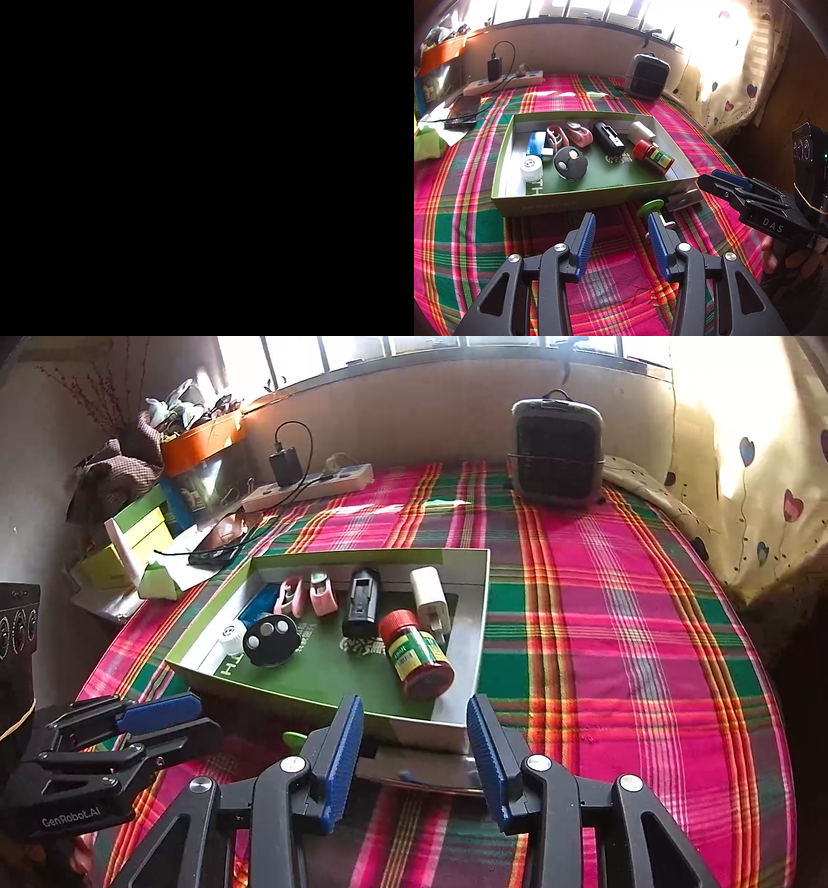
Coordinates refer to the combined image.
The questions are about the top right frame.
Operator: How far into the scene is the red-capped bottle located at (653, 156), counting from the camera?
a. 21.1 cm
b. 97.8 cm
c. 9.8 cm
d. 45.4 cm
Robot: a.
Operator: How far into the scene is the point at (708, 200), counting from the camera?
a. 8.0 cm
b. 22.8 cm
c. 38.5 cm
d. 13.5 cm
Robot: b.
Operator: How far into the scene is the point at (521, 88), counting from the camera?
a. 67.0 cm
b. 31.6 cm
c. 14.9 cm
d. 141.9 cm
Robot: b.
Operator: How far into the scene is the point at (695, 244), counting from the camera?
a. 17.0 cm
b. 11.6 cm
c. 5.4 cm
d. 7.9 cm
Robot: a.
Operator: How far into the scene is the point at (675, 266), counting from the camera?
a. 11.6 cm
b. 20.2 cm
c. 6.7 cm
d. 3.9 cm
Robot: c.
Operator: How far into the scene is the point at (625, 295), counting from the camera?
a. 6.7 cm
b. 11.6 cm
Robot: b.
